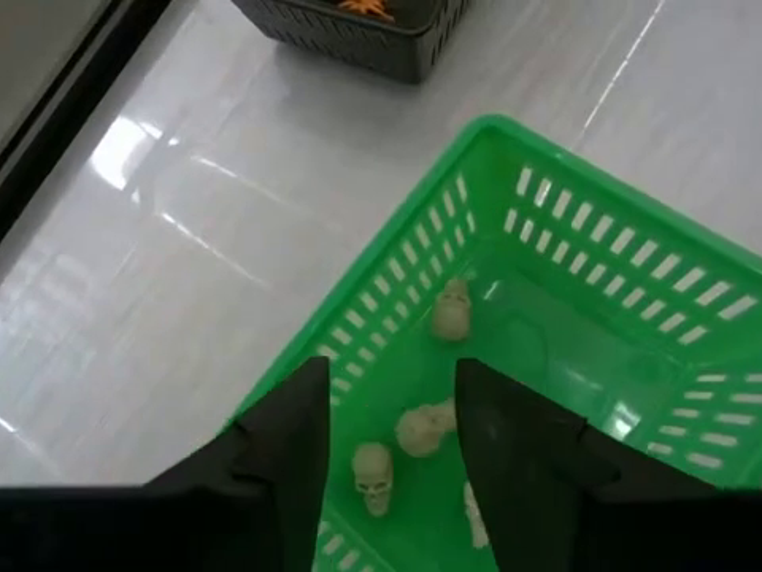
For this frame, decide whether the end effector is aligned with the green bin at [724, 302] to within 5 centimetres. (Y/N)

N.

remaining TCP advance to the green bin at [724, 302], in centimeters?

About 3.6 centimetres.

